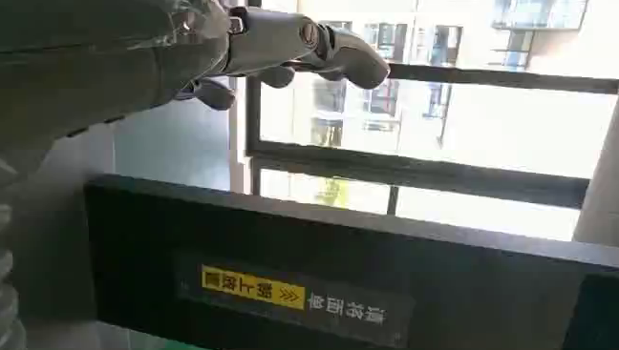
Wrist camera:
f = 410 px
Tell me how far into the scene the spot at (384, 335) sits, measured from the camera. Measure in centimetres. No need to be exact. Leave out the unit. 30
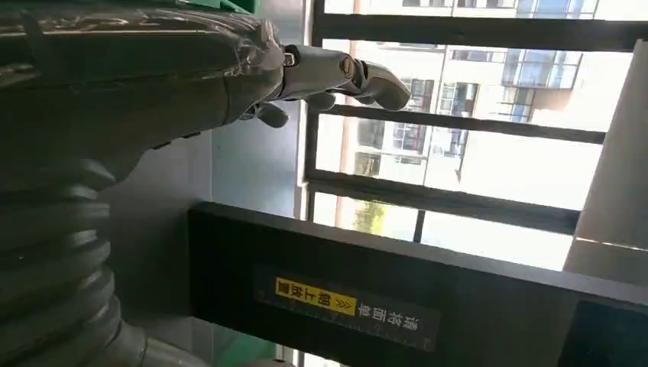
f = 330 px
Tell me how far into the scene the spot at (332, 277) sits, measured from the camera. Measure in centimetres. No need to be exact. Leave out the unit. 33
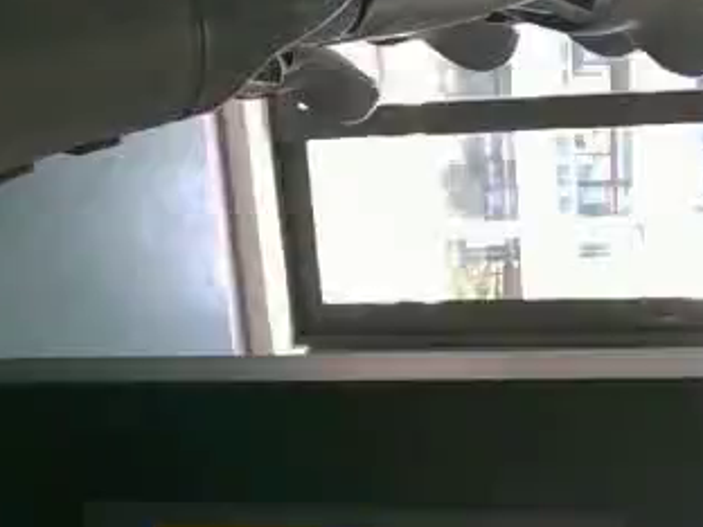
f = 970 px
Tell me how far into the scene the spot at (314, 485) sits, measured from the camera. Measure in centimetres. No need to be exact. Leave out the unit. 33
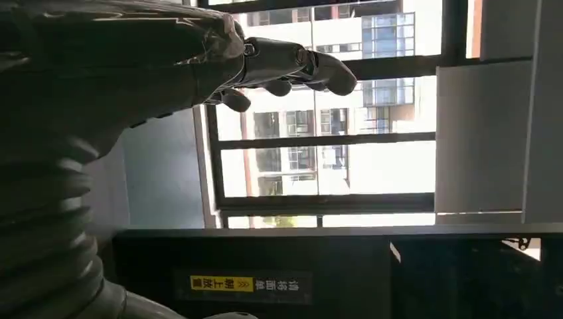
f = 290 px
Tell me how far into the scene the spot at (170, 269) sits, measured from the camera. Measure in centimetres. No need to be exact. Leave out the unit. 39
